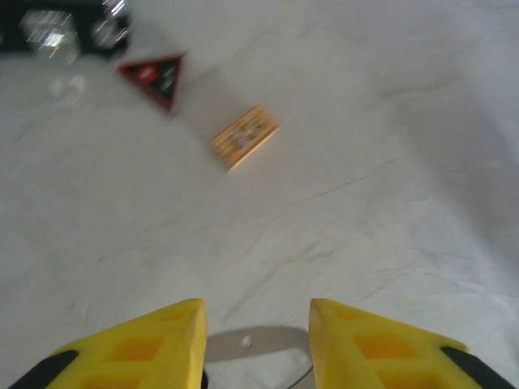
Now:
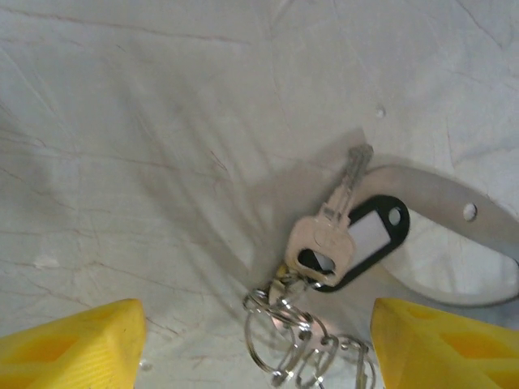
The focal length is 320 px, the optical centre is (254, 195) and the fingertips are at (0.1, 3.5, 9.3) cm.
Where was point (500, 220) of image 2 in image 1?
[271, 332]
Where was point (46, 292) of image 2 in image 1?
out of view
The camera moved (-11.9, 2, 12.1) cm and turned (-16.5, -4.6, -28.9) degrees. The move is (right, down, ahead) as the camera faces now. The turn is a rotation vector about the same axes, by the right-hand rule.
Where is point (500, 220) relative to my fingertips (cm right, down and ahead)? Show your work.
Same point in image 1: (271, 332)
Lens distortion: small
Corrected for the turn = (271, 332) rotated by (16.5, 4.6, 28.9) degrees = (252, 234)
Parallax in x = 252 - 500 = -248 px
Pixels from centre = 252 - 254 = -2 px
Depth = (focal length * move right - pixels from centre * move ahead) / parallax = (320 * (-11.9) - (-2) * 12.1) / (-248) = (-3808 - (-24.2)) / (-248) = -3783.8 / (-248) = 15.3 cm
Right of the camera = (x - centre x) * depth / focal length = (500 - 254) * 15.3 / 320 = 11.8 cm
Down from the camera = (y - centre y) * depth / focal length = (220 - 195) * 15.3 / 320 = 1.2 cm
From the fingertips = (right, down, depth) - fingertips = (11.8, 1.2, 15.3) - (0.1, 3.5, 9.3) = (11.7, -2.3, 6.0) cm
Between the fingers? no
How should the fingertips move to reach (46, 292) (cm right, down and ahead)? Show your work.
Same point in image 1: out of view, so can't triangulate
Depth ~ 9.5 cm
Right of the camera = (x - centre x) * depth / focal length = (46 - 254) * 9.5 / 320 = -6.2 cm
Down from the camera = (y - centre y) * depth / focal length = (292 - 195) * 9.5 / 320 = 2.9 cm
From the fingertips = (right, down, depth) - fingertips = (-6.2, 2.9, 9.5) - (0.1, 3.5, 9.3) = (-6.3, -0.6, 0.2) cm
Between the fingers? no
